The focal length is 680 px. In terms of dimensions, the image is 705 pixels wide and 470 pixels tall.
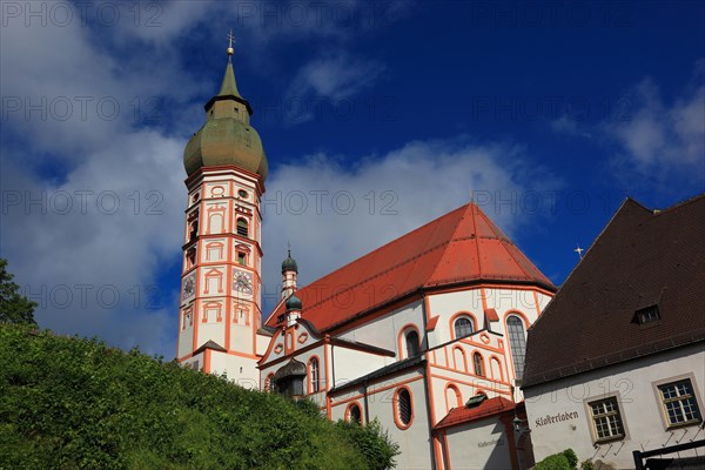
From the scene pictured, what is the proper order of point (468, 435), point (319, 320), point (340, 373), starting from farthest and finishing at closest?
point (319, 320), point (340, 373), point (468, 435)

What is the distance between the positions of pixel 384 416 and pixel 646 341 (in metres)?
13.4

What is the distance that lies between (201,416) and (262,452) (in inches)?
90.7

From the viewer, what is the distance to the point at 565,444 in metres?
19.4

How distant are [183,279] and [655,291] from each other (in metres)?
30.1

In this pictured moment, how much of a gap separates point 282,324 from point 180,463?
21.2 m

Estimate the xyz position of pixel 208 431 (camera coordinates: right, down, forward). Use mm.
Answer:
(-4018, 5494, 19000)

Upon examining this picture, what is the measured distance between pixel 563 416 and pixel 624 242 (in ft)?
20.8

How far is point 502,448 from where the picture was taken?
77.5ft

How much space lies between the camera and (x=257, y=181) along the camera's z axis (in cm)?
4547

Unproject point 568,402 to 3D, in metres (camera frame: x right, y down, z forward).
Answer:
(6.24, 4.85, 19.70)

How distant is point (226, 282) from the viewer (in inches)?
1617

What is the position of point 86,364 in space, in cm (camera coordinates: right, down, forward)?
(-710, 346, 1816)

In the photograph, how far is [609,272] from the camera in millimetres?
21688

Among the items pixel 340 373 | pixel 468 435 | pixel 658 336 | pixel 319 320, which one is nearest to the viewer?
pixel 658 336

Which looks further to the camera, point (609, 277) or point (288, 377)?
point (288, 377)

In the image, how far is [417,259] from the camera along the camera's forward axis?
36531mm

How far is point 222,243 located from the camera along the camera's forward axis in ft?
138

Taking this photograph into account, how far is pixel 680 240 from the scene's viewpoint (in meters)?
20.6

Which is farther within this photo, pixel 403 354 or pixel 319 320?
pixel 319 320

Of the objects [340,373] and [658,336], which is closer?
[658,336]

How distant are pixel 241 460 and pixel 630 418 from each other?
34.5ft

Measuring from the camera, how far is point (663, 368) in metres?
18.2
